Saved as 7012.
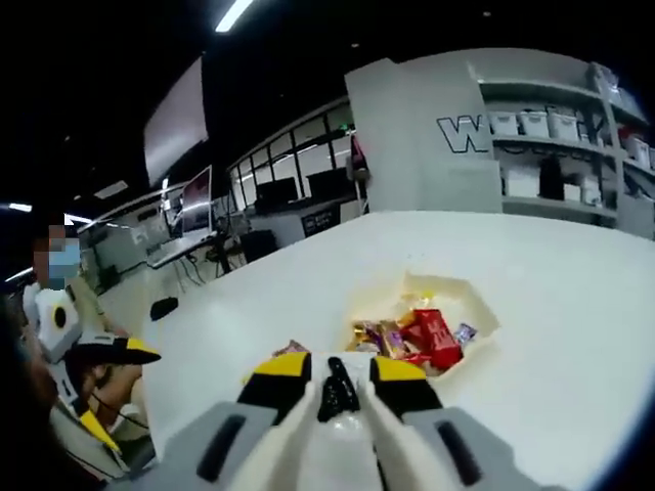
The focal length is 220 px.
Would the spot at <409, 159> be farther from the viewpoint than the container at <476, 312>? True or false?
True
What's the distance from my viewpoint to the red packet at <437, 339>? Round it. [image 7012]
8 inches
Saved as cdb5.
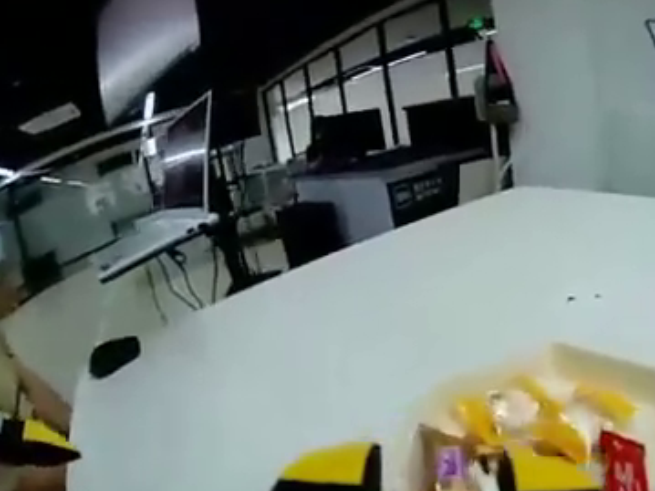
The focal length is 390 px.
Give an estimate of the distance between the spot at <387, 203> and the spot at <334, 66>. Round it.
128 inches
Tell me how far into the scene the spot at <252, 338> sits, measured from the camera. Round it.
20 inches
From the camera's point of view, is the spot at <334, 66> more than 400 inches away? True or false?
False
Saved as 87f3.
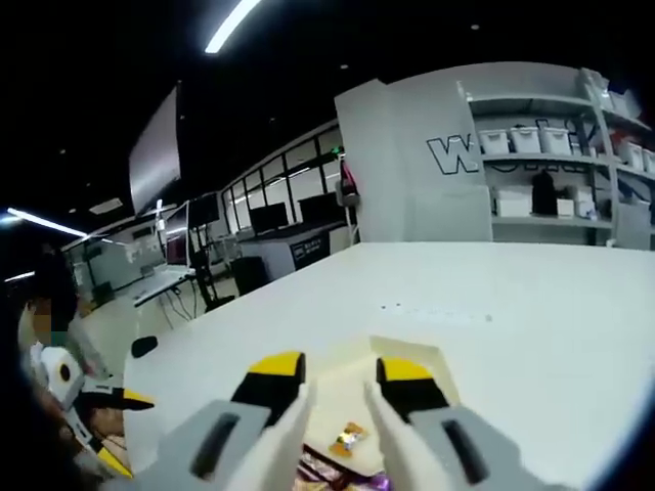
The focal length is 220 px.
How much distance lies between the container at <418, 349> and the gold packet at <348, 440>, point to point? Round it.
6 inches
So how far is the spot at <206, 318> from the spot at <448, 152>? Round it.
103 inches
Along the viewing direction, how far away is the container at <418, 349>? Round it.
11 inches
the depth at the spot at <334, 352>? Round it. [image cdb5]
16 inches
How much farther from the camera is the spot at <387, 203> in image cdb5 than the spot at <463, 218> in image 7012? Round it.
55 inches
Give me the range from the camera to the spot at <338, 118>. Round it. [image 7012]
122 inches
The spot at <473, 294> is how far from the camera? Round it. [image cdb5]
18 inches
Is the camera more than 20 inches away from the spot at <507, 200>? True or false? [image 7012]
True
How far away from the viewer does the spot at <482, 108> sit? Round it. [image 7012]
46 inches
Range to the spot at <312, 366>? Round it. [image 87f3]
11 inches
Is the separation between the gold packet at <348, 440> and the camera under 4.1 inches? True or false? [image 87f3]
False
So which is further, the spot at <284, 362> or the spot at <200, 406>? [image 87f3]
The spot at <200, 406>
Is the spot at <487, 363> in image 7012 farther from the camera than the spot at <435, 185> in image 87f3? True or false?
False
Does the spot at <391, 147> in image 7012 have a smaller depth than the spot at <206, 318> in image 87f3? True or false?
False
